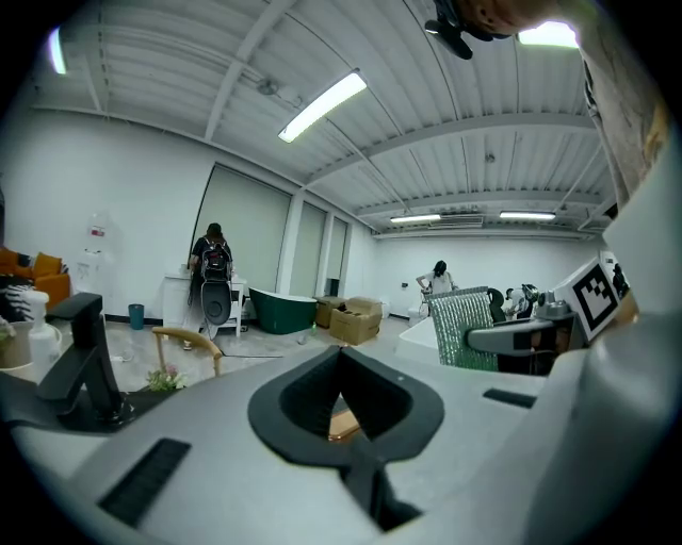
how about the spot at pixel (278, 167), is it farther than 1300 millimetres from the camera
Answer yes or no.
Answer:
yes
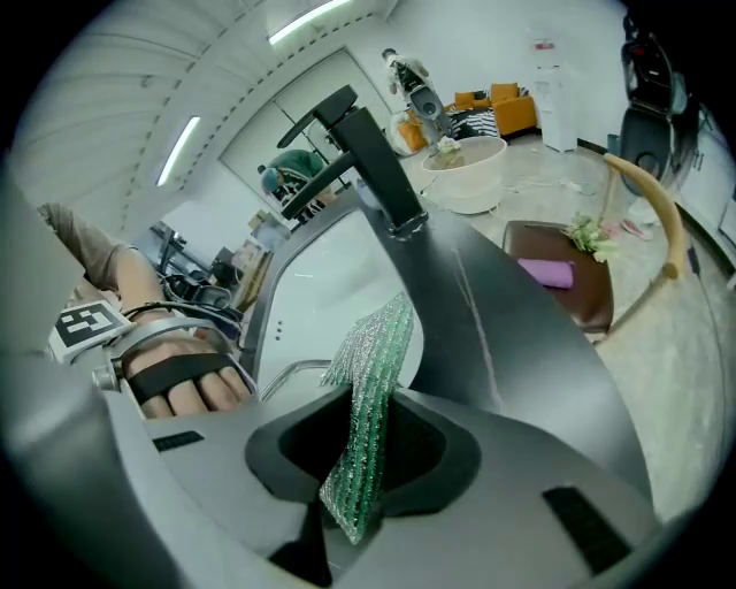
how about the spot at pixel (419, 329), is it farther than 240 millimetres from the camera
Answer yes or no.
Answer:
no
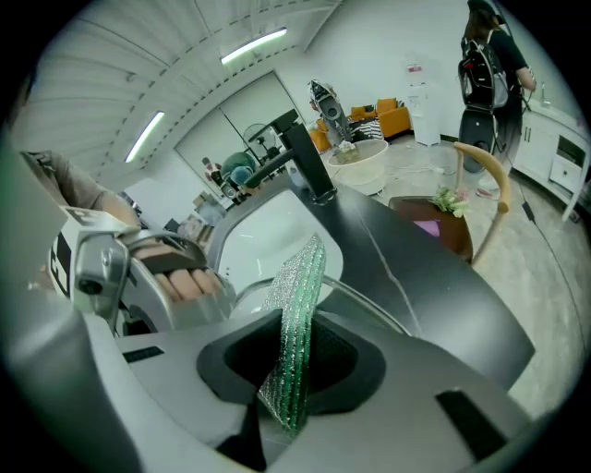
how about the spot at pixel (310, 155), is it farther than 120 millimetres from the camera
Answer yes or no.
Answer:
yes
